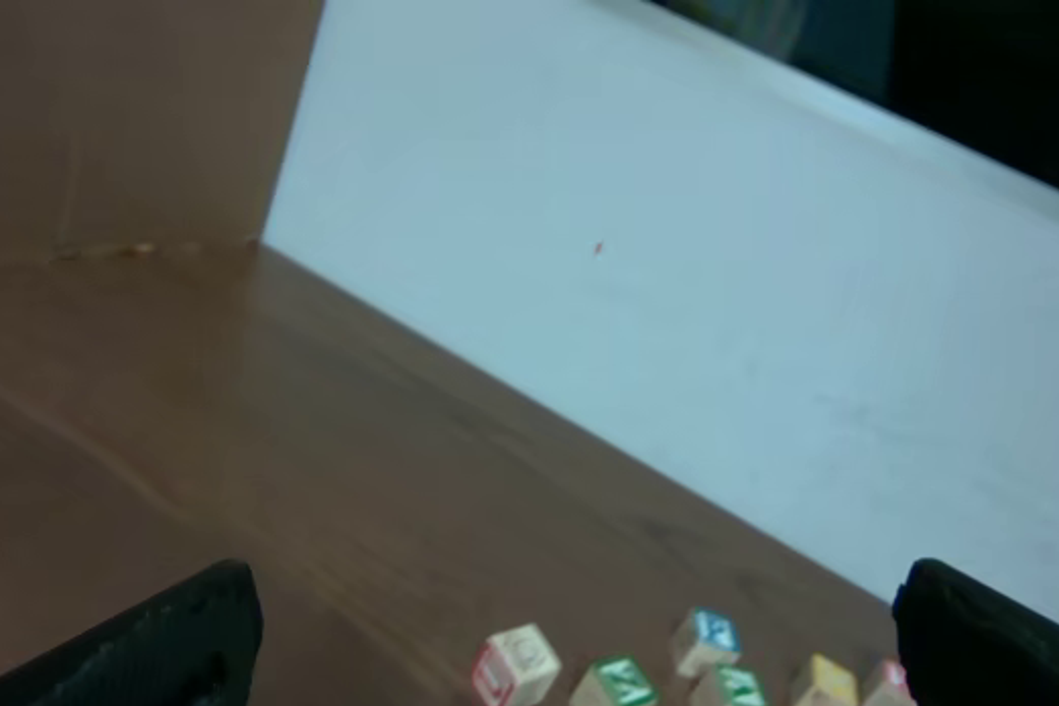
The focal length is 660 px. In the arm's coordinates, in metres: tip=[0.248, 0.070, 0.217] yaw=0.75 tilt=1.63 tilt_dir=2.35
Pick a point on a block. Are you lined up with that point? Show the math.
Block: at (517, 664)
Where the gripper would land if lowered straight down: below the picture
Gap right in the picture ≈ 0.057 m
Gap up in the picture ≈ 0.175 m
Picture right, in the arm's axes = (cos(yaw), sin(yaw)) = (cos(0.75), sin(0.75)) = (0.732, 0.682)
Picture up, in the arm's axes = (-sin(yaw), cos(yaw)) = (-0.682, 0.732)
Move = gap right · picture right + gap up · picture up = 0.057 · (0.732, 0.682) + 0.175 · (-0.682, 0.732) = (-0.078, 0.167) m
New position = tip + move = (0.248, 0.070) + (-0.078, 0.167) = (0.170, 0.237) m
Distance to move = √((-0.078)² + 0.167²) = 0.184 m
Lined up (within 0.02 m)? 0.184 ≥ 0.02, so no
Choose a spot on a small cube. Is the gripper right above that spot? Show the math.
Small cube: at (728, 700)
Where the gripper would land if lowered straight down: below the picture
Gap right in the picture ≈ 0.185 m
Gap up in the picture ≈ 0.199 m
Picture right, in the arm's axes = (cos(yaw), sin(yaw)) = (cos(0.75), sin(0.75)) = (0.732, 0.682)
Picture up, in the arm's axes = (-sin(yaw), cos(yaw)) = (-0.682, 0.732)
Move = gap right · picture right + gap up · picture up = 0.185 · (0.732, 0.682) + 0.199 · (-0.682, 0.732) = (0.000, 0.272) m
New position = tip + move = (0.248, 0.070) + (0.000, 0.272) = (0.248, 0.342) m
Distance to move = √(0.000² + 0.272²) = 0.272 m
Lined up (within 0.02 m)? 0.272 ≥ 0.02, so no
